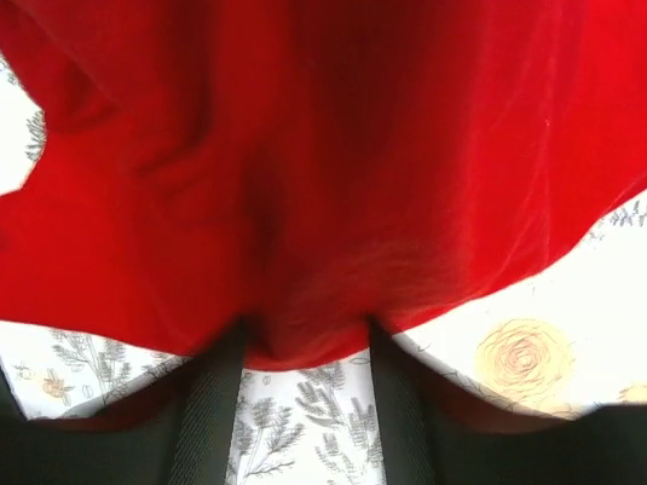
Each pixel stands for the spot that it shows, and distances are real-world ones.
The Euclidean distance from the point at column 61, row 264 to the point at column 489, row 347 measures 192 mm.
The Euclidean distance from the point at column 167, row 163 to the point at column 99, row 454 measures 145 mm.
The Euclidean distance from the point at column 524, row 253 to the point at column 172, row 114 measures 142 mm.
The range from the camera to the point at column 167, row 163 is 176 mm.
